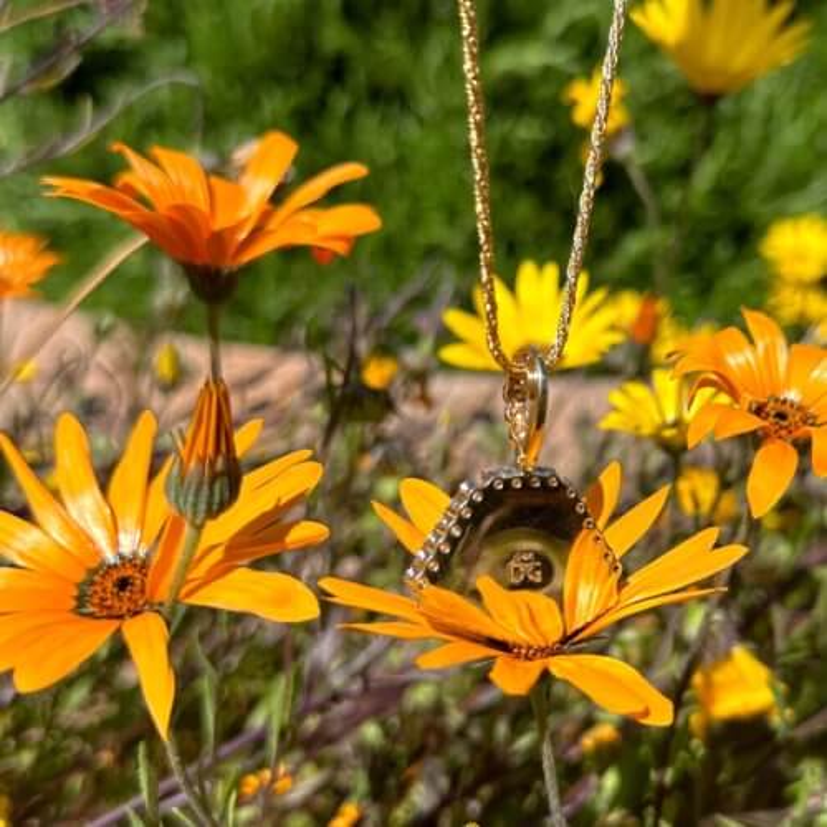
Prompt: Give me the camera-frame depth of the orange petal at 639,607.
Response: 31.3cm.

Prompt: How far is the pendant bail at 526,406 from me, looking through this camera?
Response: 36.4cm.

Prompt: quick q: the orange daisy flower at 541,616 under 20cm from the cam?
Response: Nope.

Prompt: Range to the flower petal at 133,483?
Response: 36.4cm.

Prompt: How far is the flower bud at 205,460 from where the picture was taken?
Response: 32.2cm.

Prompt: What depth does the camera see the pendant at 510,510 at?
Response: 34.0cm.

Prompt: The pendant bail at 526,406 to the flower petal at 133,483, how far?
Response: 5.8cm.

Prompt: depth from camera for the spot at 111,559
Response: 35.0cm.

